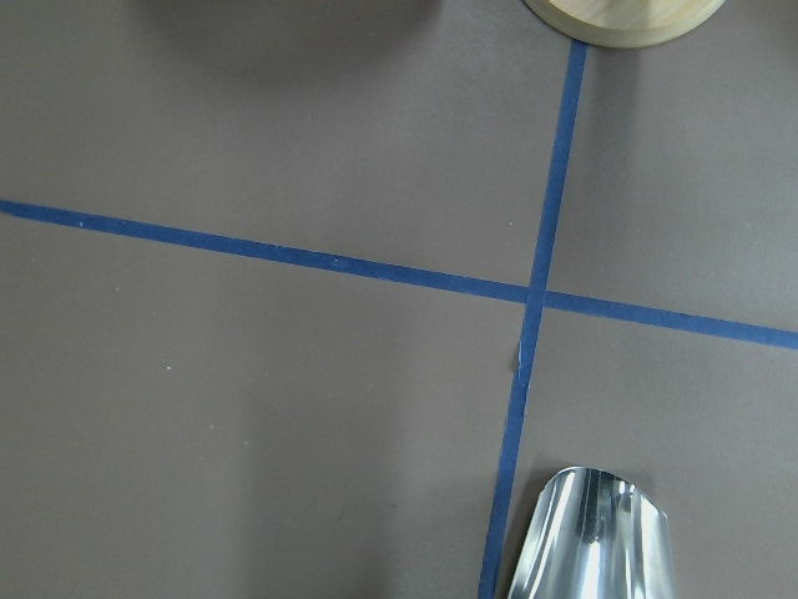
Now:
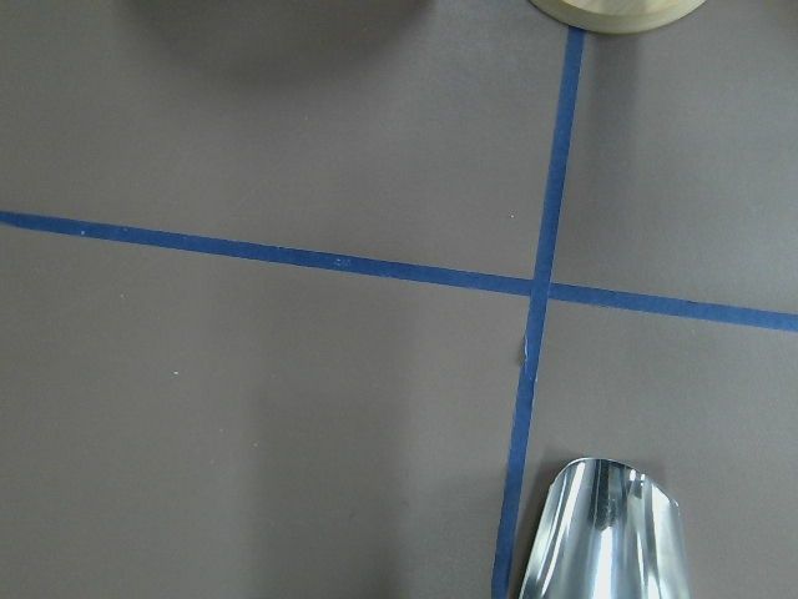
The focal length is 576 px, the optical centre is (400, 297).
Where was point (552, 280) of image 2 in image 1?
[548, 288]
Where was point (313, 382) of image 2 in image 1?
[306, 382]
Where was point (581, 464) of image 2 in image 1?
[571, 474]
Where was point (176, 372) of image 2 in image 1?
[169, 367]
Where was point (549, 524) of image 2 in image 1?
[537, 533]
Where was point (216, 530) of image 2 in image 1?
[202, 529]
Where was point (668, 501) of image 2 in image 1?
[657, 512]
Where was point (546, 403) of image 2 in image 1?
[538, 411]
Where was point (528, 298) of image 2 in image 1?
[523, 306]
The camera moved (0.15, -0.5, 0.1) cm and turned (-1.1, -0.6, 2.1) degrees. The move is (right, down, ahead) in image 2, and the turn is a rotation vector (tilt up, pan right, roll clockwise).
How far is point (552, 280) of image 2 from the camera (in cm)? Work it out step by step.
In image 1: (548, 288)
Lens distortion: small
With the camera's turn undone = (548, 288) rotated by (1.1, 0.6, -2.1) degrees = (554, 271)
Disparity in y = 271 - 280 = -9 px, too small to triangulate
Depth ≈ 34.4 cm
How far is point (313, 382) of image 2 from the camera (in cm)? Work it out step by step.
In image 1: (306, 382)
Lens distortion: small
With the camera's turn undone = (306, 382) rotated by (1.1, 0.6, -2.1) degrees = (315, 374)
Disparity in y = 374 - 382 = -8 px, too small to triangulate
Depth ≈ 35.2 cm
